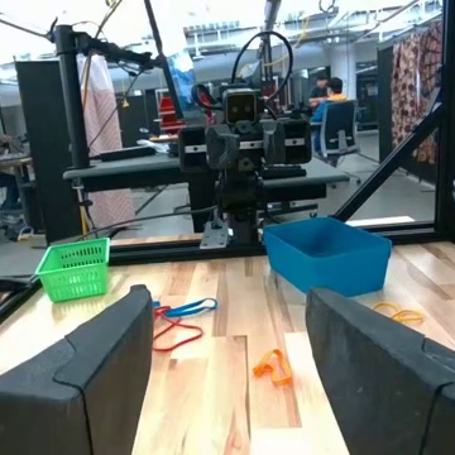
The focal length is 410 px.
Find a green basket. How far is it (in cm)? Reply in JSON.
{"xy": [71, 271], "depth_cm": 63.5}
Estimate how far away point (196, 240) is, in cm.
82.2
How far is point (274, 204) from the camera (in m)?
1.211
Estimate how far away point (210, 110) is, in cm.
65.4
